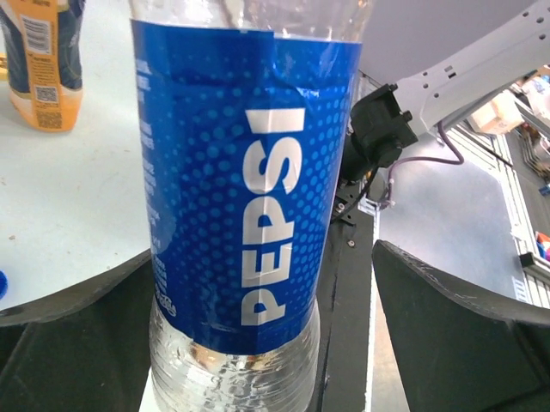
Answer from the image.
- the blue cap at <3, 276> left-right relation to gripper: Left
- the blue cap at <3, 276> along-axis offset from the gripper tips: 52 mm
